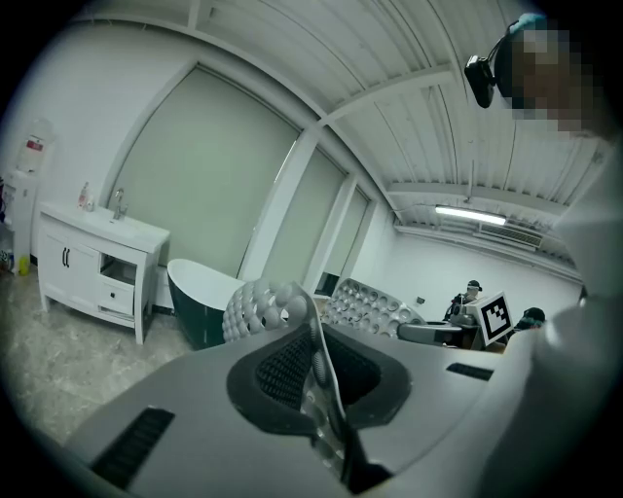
**How much farther off is the point at (427, 275) than the point at (307, 217)? Reply in plain English.**
It's 2.9 ft deeper.

**camera-to-point at (422, 211) minus camera-to-point at (426, 148)? Reply in plain English.**
Close to 4.8 ft.

**Could you estimate how far the point at (297, 174) is from the camera? Reply in plain English.**
5.4 ft from the camera.

**In this picture, how far from the camera is the point at (365, 191)? Reply in plain English.**
About 8.8 ft from the camera.

**i need the depth for the point at (420, 276)
Reply in plain English.**
10.2 ft, roughly.

**dist the point at (427, 275) to the point at (297, 174)? Reply in plain English.**
About 11.8 ft apart.

**Give an estimate of the distance between the point at (420, 276) and the point at (426, 148). Reply in plain English.**
About 9.3 ft.

**Based on this photo, what's the distance between the point at (307, 217) and the point at (365, 191)? Reply in plain English.**
Looks like 4.7 ft.

